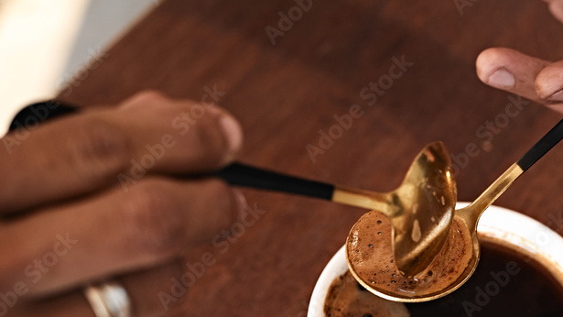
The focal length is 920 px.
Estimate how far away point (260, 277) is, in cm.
41.3
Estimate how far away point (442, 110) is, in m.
0.463
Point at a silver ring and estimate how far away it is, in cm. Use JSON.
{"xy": [109, 310], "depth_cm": 27.0}
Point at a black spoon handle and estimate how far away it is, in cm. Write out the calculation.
Pixel: (225, 174)
Opposite edges: (22, 111), (330, 196)
Apparent span = √((330 − 22)² + (196 − 111)²) = 320 px
Real span ≈ 9.9 cm
Depth = focal length × real span / apparent span = 920 × 9.9 / 320 = 28.5 cm
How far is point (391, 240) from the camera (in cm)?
34.6
